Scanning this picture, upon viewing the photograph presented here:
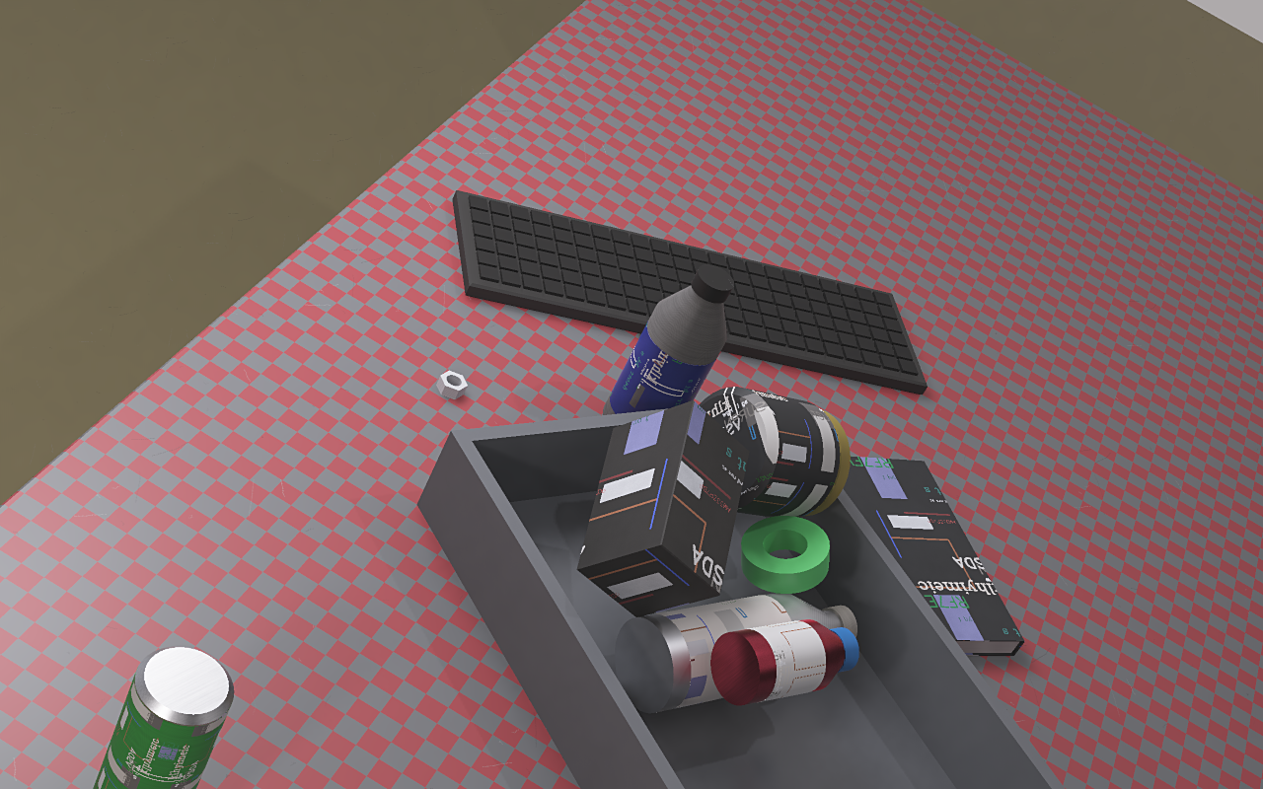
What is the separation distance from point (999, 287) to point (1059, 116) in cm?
44.1

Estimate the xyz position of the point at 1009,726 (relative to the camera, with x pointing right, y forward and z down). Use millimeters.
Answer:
(262, 1380, 230)

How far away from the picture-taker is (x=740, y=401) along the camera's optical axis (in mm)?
1412

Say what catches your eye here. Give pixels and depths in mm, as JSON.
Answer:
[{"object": "box", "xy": [664, 511], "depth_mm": 1292}]

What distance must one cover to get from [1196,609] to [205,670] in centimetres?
95.9

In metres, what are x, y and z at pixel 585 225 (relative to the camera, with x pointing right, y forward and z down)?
(-0.040, 1.745, -0.148)

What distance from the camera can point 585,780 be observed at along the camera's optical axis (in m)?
1.282

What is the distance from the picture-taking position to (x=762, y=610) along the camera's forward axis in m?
1.379

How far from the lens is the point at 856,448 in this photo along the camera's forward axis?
168.7cm

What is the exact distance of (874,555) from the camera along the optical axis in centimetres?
146.9

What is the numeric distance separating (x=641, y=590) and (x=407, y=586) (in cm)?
16.5

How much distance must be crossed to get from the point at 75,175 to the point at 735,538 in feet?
5.977

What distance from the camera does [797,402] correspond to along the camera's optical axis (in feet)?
4.744

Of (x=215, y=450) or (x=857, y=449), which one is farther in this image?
(x=857, y=449)

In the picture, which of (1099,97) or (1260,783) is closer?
(1260,783)

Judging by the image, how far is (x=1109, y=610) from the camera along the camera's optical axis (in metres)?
1.656

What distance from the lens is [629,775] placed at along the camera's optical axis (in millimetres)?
1244

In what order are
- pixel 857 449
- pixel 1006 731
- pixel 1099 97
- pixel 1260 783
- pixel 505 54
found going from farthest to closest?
pixel 1099 97, pixel 505 54, pixel 857 449, pixel 1260 783, pixel 1006 731
